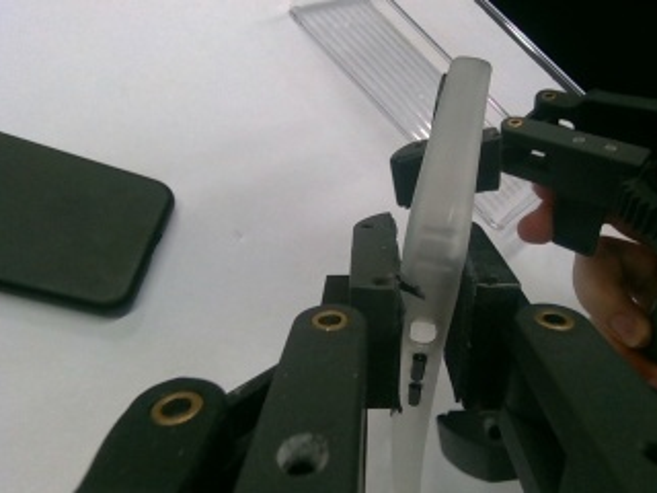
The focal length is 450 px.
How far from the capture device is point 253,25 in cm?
35.2

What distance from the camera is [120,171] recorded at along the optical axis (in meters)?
0.247

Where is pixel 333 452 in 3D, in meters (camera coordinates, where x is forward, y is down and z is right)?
(0.049, 0.023, 0.001)

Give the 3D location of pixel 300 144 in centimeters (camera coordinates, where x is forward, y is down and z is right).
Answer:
(30.7, -6.9, -1.8)

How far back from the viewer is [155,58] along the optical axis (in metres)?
0.305

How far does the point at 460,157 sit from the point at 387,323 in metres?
0.038

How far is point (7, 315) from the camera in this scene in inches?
8.13

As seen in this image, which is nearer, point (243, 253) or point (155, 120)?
point (243, 253)

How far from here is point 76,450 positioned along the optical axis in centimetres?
19.0

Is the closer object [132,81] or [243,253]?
[243,253]

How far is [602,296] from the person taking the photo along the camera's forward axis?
16.4 cm

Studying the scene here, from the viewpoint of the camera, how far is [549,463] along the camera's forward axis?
0.065m

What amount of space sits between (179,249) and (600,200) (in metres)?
0.200

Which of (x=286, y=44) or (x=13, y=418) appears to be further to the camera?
(x=286, y=44)

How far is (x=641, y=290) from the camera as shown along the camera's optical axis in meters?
0.168

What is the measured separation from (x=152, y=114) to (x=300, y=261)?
0.130 meters

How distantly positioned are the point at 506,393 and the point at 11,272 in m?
0.214

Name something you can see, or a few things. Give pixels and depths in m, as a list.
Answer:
- black case [37,218]: 0.222 m
